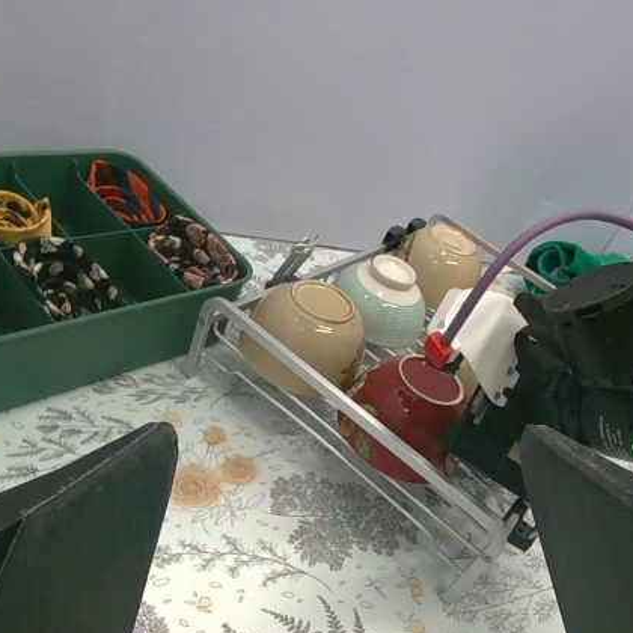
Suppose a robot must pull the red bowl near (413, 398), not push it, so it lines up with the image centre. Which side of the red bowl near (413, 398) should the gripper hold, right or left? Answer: left
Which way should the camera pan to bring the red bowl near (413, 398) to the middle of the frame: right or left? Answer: right
